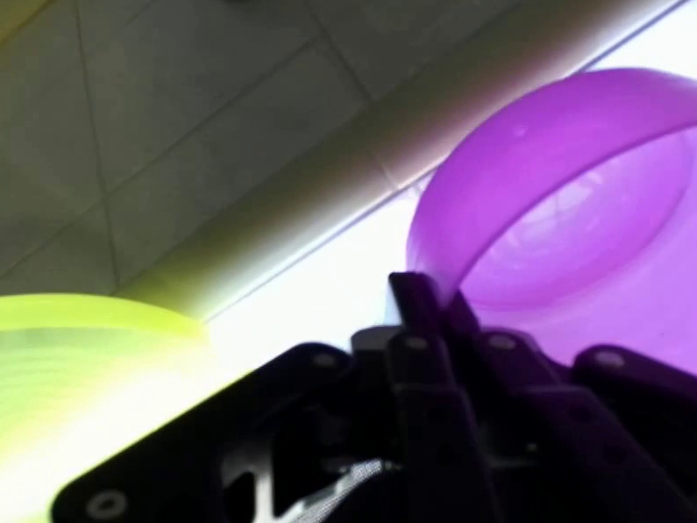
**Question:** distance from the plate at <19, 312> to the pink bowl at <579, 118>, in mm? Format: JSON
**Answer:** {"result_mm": 154}

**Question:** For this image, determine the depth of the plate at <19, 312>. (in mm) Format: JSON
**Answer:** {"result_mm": 180}

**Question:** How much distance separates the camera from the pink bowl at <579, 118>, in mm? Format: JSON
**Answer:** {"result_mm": 143}

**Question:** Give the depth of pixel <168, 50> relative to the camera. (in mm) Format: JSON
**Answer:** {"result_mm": 286}

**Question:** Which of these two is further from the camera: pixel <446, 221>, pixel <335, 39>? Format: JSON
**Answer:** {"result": "pixel <335, 39>"}

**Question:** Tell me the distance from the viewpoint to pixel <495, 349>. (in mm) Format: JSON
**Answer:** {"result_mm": 128}

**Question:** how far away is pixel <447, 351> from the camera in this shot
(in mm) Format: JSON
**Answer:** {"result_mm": 128}

